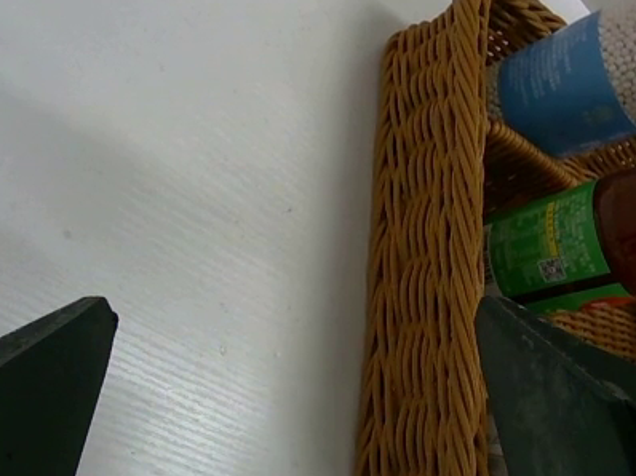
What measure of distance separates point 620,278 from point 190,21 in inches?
7.89

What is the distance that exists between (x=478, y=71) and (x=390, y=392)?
0.470ft

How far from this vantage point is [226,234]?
241 millimetres

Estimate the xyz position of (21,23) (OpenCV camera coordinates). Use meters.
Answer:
(-0.101, -0.073, 0.210)

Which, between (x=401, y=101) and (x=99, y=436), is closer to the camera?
(x=99, y=436)

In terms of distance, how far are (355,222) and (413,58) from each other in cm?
9.2

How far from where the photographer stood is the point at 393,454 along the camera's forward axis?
0.236 m

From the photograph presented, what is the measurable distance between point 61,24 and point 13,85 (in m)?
0.032

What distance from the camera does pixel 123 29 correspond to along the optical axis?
23.6 cm

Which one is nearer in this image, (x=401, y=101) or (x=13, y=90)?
(x=13, y=90)

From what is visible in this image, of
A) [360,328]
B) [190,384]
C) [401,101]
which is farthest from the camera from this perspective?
[401,101]

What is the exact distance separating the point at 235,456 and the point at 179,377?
35 mm

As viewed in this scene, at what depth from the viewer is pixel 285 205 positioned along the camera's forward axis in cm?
26.4

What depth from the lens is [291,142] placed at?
0.276 m

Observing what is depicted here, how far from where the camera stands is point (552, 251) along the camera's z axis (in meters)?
0.253

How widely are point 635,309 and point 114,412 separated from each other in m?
0.364

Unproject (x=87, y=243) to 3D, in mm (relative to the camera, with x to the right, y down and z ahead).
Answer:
(-76, 2, 204)

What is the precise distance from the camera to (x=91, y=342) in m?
0.139

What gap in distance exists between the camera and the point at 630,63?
25.8cm

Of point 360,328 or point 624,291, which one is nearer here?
point 624,291

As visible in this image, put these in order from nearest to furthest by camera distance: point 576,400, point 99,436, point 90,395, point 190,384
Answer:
point 576,400 < point 90,395 < point 99,436 < point 190,384

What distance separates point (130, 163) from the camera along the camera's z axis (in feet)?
0.729

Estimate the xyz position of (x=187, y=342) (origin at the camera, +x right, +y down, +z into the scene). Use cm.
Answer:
(-4.6, 3.7, 21.7)
